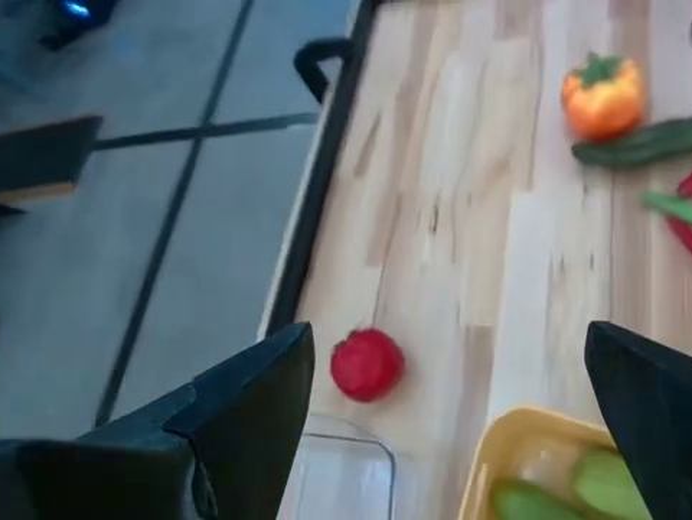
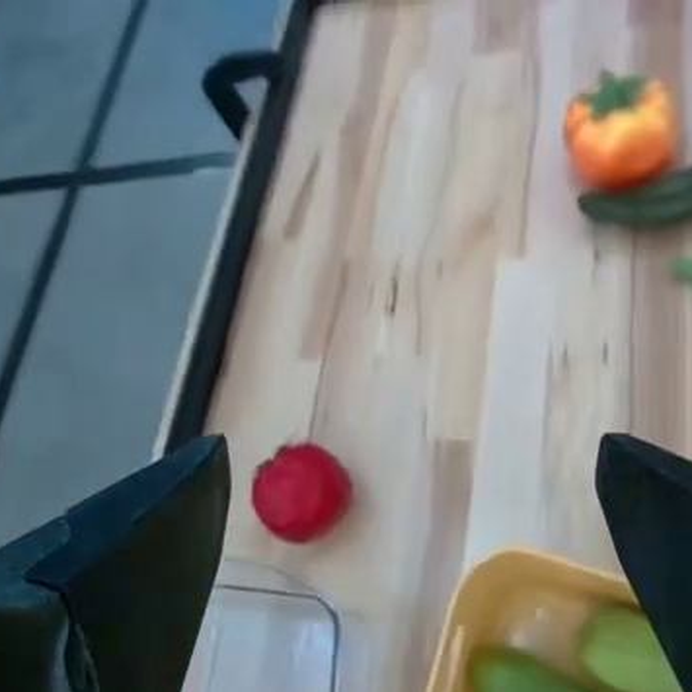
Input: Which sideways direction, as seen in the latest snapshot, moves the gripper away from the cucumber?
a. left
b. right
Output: a.
